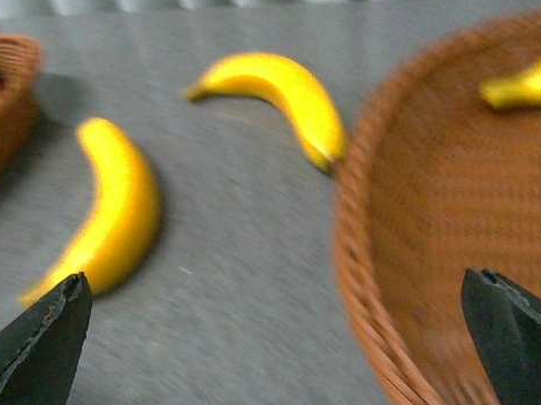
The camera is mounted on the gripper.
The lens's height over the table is 23 cm.
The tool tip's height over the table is 14 cm.
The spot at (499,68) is 4 cm above the table.
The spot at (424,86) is 4 cm above the table.
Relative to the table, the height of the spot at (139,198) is 3 cm.
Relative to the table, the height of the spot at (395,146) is 4 cm.
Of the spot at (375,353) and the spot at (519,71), the spot at (375,353) is higher.
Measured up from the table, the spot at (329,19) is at 0 cm.
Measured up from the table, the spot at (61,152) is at 0 cm.
